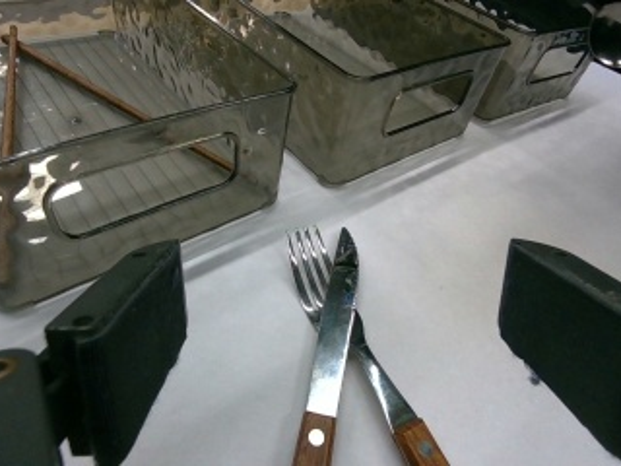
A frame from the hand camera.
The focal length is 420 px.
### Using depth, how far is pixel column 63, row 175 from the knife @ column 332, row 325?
About 5.0 inches.

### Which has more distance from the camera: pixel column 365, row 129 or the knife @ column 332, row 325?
Pixel column 365, row 129.

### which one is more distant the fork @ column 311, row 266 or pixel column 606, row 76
Pixel column 606, row 76.

